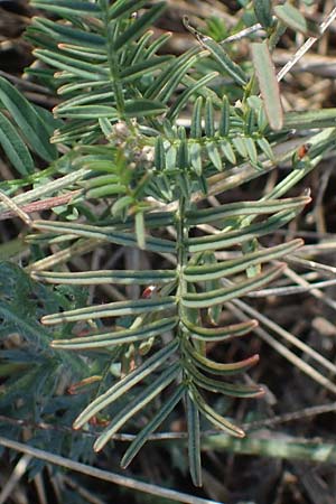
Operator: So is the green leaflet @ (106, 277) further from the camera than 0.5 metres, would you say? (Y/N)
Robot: N.
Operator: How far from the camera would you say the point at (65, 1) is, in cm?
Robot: Depth: 18.2 centimetres.
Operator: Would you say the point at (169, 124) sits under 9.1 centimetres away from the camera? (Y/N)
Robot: N.
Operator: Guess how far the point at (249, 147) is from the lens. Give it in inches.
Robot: Close to 7.7 inches.
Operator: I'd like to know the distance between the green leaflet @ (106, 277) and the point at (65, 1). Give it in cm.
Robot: About 4.0 centimetres.
